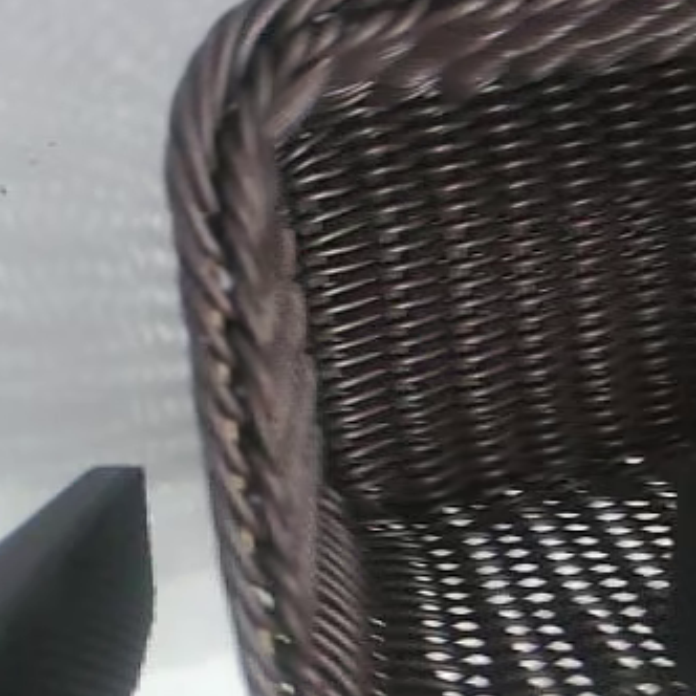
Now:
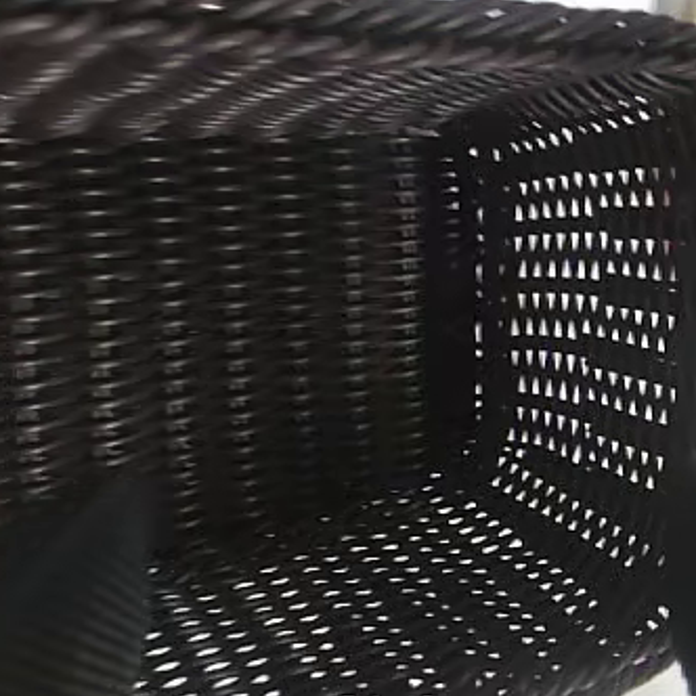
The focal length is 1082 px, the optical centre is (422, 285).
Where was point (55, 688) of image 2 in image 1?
on the gripper
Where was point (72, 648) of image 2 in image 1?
on the gripper
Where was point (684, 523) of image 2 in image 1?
on the gripper
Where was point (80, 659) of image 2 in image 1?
on the gripper
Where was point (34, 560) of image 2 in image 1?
on the gripper
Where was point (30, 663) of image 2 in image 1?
on the gripper
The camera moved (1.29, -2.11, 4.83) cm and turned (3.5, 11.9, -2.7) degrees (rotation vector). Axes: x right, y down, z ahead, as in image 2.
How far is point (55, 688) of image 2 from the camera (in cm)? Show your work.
In image 1: it moves with the camera, so can't triangulate
Estimated depth ≈ 9.0 cm
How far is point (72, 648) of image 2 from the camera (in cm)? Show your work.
In image 1: it moves with the camera, so can't triangulate
Estimated depth ≈ 9.4 cm
